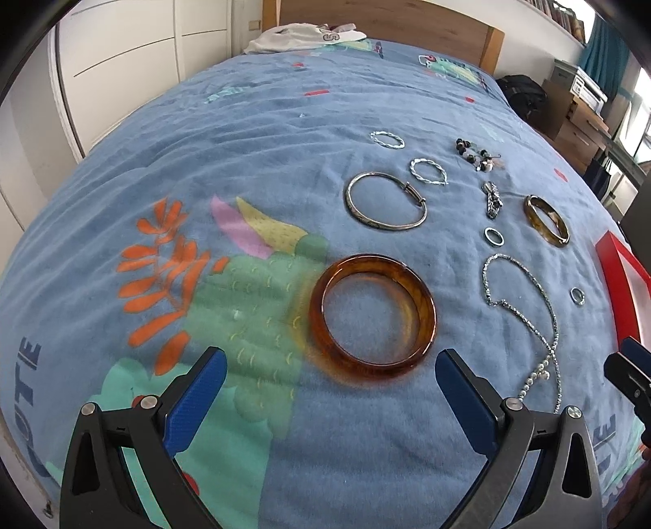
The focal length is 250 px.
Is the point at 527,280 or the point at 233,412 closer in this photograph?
the point at 233,412

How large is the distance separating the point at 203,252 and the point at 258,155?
0.388 ft

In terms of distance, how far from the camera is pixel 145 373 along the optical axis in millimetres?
112

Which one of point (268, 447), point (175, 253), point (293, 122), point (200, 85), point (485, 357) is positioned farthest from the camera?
point (200, 85)

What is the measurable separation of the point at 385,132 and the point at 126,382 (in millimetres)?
348

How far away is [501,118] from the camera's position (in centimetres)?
49.6

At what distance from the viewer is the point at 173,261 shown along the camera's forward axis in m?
0.15

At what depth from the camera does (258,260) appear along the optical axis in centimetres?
15.6

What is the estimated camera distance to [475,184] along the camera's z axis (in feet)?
0.74

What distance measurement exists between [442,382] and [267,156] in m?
0.23

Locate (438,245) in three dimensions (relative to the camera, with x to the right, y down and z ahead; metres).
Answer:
(0.081, -0.024, 0.175)

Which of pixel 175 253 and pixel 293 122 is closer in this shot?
pixel 175 253

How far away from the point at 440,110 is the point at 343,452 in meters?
0.54

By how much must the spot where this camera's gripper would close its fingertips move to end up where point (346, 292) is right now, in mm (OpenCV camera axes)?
(10, -26, 20)

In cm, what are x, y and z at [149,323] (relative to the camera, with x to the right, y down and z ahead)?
(-11.4, 2.9, 12.6)

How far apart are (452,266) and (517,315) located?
66mm

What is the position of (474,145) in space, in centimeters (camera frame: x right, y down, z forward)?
(20.9, -19.2, 28.5)

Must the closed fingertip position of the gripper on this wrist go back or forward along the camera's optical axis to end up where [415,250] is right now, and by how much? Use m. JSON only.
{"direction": "forward", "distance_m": 0.041}

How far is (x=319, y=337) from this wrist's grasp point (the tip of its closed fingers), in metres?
0.007

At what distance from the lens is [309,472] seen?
0.09m

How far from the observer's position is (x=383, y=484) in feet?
0.30

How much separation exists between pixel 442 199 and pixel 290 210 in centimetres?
13.7

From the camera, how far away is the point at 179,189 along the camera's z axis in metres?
0.19

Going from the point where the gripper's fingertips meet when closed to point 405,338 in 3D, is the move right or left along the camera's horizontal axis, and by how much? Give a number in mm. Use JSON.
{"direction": "right", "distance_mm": 44}

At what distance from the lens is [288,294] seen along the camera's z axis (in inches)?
5.70

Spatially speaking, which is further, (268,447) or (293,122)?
(293,122)

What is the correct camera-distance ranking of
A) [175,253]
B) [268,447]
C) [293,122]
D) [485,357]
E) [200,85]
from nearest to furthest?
[268,447] → [485,357] → [175,253] → [293,122] → [200,85]
